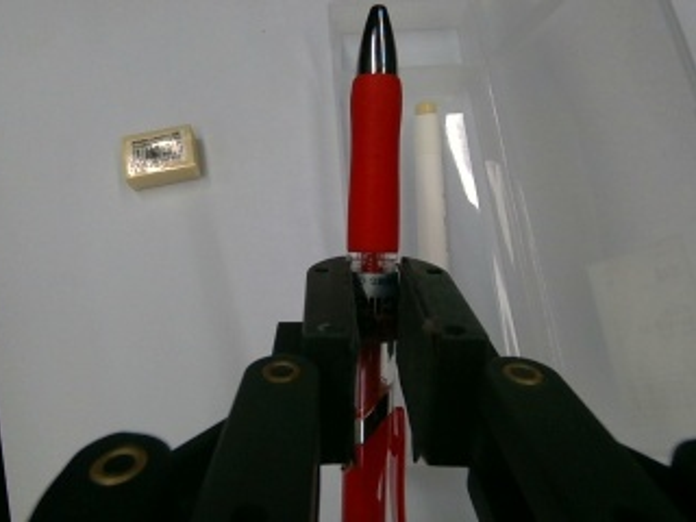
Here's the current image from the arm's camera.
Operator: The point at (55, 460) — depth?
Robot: About 18.0 centimeters.
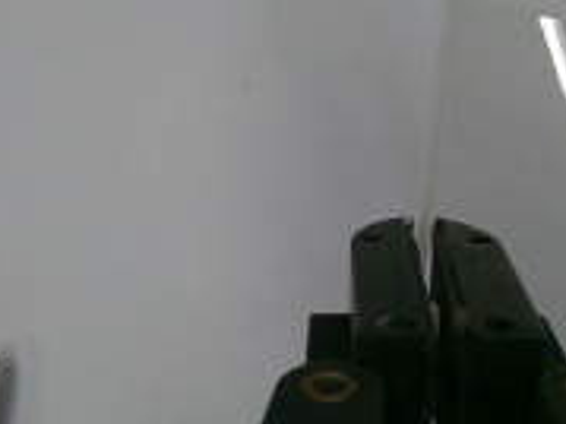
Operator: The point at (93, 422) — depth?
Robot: About 16.0 centimeters.
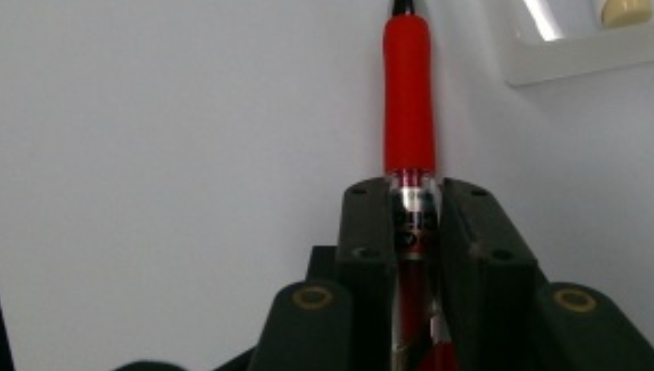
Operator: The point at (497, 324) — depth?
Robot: About 6.8 centimeters.
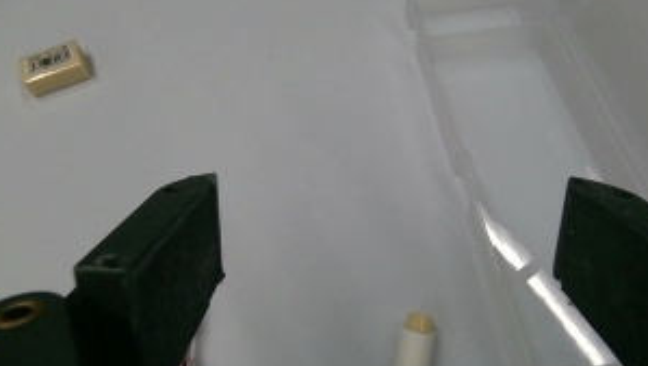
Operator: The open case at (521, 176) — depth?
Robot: About 21.9 centimeters.
